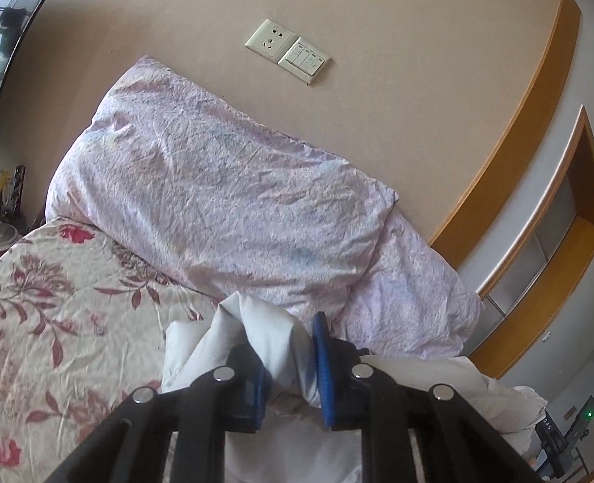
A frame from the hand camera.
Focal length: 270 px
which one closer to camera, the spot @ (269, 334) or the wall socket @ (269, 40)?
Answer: the spot @ (269, 334)
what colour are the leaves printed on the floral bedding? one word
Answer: red
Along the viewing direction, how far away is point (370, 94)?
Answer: 52.5 cm
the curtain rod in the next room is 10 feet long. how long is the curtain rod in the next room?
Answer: the curtain rod is 10 feet long.
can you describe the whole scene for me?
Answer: a tilted view of a bed with floral bedding and pale patterned pillows against a beige wall. a dark two-fingered gripper is in front, at a bunched-up piece of white fabric. there are socket and switch plates on the wall and curved wooden trim on the right.
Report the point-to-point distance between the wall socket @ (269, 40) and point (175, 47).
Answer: 21.0 cm
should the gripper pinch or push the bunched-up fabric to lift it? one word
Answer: pinch
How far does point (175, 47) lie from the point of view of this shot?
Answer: 43.0 cm
